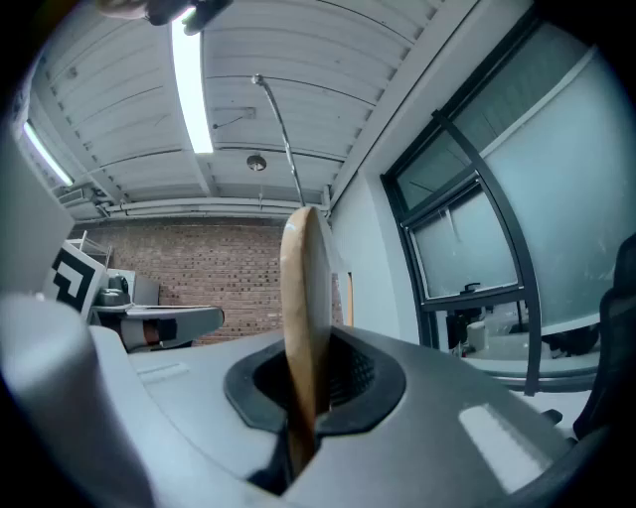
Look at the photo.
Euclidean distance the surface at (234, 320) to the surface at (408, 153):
2.82m
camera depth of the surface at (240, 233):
2.05m
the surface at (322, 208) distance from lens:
2.08m
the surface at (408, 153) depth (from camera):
1.27m
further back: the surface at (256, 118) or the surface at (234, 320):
the surface at (234, 320)
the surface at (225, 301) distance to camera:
1.69m
